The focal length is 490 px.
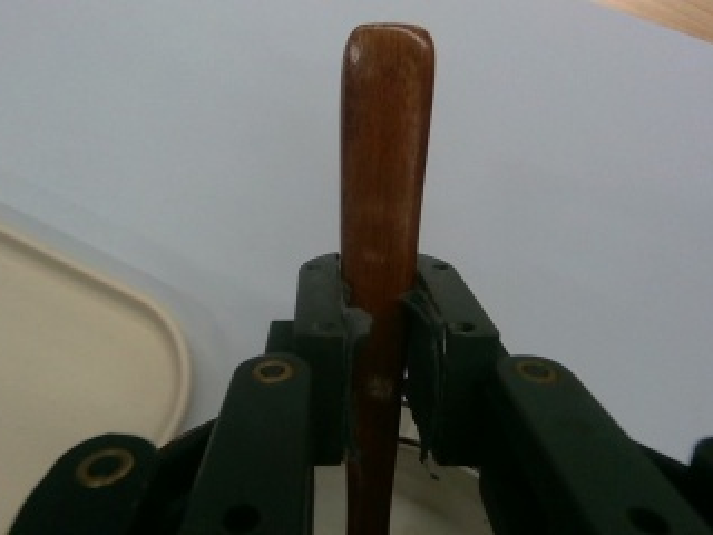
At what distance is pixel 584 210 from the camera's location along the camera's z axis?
0.700ft

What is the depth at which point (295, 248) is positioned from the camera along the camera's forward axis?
19.5 centimetres

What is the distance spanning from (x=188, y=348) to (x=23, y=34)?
18.0 centimetres

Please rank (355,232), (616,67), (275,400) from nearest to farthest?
(275,400), (355,232), (616,67)

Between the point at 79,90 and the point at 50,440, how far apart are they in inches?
5.96

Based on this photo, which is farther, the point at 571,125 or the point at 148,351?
the point at 571,125

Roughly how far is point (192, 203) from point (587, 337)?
16.7 cm

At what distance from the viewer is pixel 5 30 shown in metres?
0.221

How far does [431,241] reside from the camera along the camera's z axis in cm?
20.2

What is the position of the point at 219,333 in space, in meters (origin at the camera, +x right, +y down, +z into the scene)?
(-0.052, 0.025, 0.180)

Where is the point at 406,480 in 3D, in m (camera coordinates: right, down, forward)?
(0.017, 0.071, 0.163)

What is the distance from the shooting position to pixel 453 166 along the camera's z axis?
0.216m

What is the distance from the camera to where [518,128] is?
0.741 feet

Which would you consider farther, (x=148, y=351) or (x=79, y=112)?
(x=79, y=112)

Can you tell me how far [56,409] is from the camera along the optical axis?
0.530 ft

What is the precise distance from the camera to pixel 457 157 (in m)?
0.217

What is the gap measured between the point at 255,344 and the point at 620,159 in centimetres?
18.1
